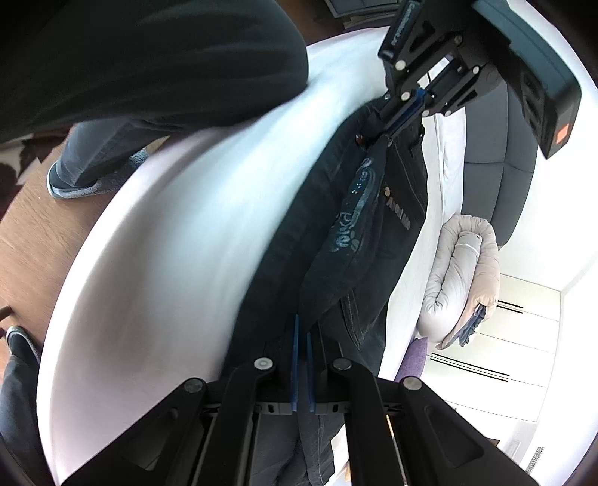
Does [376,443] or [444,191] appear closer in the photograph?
[376,443]

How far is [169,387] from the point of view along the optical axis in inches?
3.64

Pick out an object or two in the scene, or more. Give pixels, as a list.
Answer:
- jeans (336, 243)

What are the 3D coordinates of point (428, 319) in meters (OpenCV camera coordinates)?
(0.661, 0.309, 1.003)

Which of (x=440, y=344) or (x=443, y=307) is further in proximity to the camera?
(x=440, y=344)

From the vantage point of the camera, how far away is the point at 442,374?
2.082m

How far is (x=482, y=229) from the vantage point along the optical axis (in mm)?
1010

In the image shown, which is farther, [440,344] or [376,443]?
[440,344]

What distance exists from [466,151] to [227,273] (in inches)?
61.47

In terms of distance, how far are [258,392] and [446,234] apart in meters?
1.366

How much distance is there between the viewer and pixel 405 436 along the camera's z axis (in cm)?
4.7

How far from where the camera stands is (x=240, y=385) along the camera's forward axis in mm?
65

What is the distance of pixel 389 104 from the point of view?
0.373ft

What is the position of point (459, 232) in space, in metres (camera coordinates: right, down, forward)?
(0.944, -0.149, 1.094)

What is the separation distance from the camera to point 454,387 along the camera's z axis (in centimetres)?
190.5

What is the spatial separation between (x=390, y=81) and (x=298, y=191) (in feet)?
0.299

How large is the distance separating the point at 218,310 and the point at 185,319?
1.7 centimetres

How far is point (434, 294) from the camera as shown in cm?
95.3
